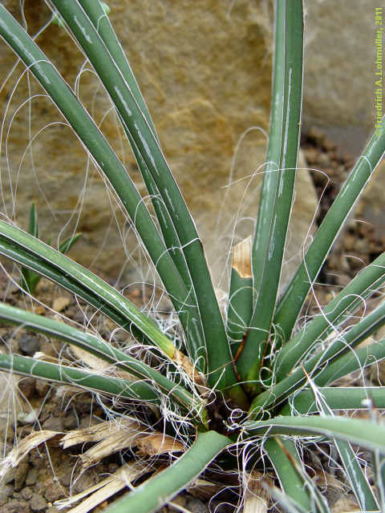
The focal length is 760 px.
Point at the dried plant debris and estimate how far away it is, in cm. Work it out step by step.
Position in the image: (158, 445)
Endpoints: (136, 445), (184, 446)
Apparent size = √((184 − 136)² + (446 − 445)²) = 48 px
Actual size ≈ 3.2 cm
Distance = focal length × actual size ÷ apparent size = 760 × 3.2 ÷ 48 = 50.7 cm
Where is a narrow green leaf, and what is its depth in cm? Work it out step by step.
Position in the image: (350, 460)
Endpoints: (310, 383), (371, 510)
Apparent size = √((371 − 310)² + (510 − 383)²) = 141 px
Actual size ≈ 8.5 cm
Distance = focal length × actual size ÷ apparent size = 760 × 8.5 ÷ 141 = 45.8 cm
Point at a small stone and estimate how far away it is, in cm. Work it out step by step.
Position in the image: (21, 474)
Endpoints: (16, 490), (26, 458)
Apparent size = √((26 − 16)² + (490 − 458)²) = 34 px
Actual size ≈ 2.3 cm
Distance = focal length × actual size ÷ apparent size = 760 × 2.3 ÷ 34 = 51.4 cm
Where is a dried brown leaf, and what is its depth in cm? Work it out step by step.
Position in the image: (101, 432)
Endpoints: (60, 442), (139, 424)
Apparent size = √((139 − 60)² + (442 − 424)²) = 81 px
Actual size ≈ 5.7 cm
Distance = focal length × actual size ÷ apparent size = 760 × 5.7 ÷ 81 = 53.5 cm
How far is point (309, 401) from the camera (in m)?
0.505
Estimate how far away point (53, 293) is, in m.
0.657
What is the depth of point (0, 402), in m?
0.556
